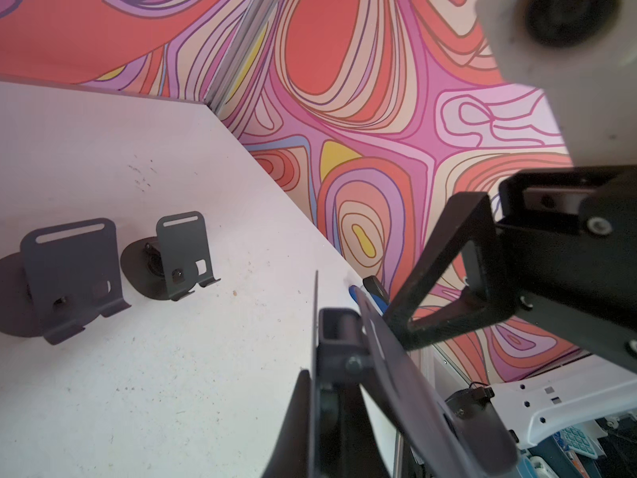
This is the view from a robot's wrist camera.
1. Does the spot at pixel (82, 462) appear closer to the camera than the spot at pixel (483, 284) in this picture?
1) No
2) Yes
1
2. What is the distance between the camera and the spot at pixel (473, 38)?
1) 486 millimeters
2) 266 millimeters
3) 889 millimeters
4) 1626 millimeters
1
3. Is the spot at pixel (566, 91) farther from the camera than the spot at pixel (513, 89), or is it the other way around?
1) the spot at pixel (566, 91)
2) the spot at pixel (513, 89)
2
4. Please tell me the depth of the spot at pixel (276, 199) as seen from the camera.
1) 602 millimeters
2) 1249 millimeters
1
5. Tell me how far into the scene the spot at pixel (530, 191) sits, measured from the camera.
1) 133 millimeters
2) 80 millimeters
1
